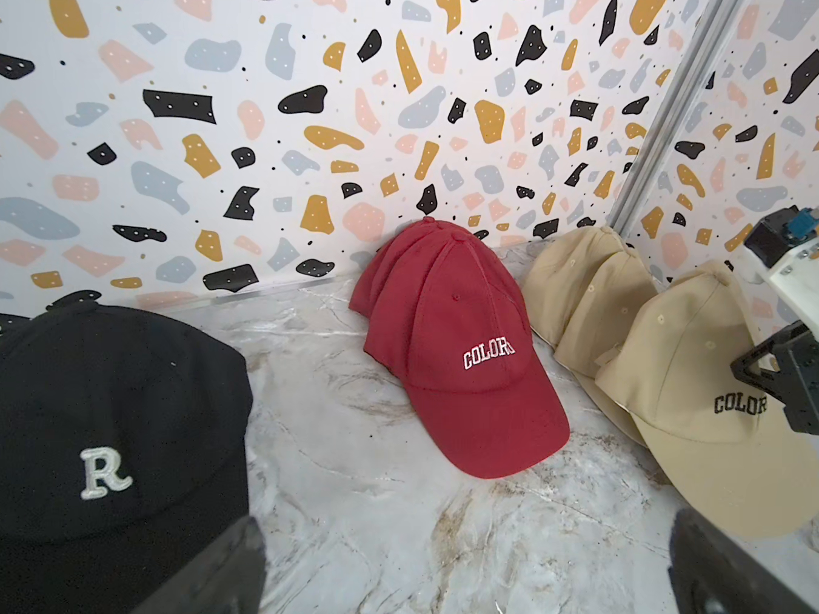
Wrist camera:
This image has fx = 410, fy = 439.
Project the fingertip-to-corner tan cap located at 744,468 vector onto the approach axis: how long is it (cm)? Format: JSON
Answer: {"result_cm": 21.1}
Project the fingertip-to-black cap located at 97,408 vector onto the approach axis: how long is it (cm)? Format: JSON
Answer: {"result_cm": 15.5}
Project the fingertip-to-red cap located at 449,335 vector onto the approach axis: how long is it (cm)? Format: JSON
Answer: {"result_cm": 28.7}
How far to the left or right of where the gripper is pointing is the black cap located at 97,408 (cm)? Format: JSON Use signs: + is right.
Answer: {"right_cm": -25.1}
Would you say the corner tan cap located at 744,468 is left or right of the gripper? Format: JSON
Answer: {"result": "right"}
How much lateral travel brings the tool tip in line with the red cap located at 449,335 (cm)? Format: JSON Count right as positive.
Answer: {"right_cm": -1.5}
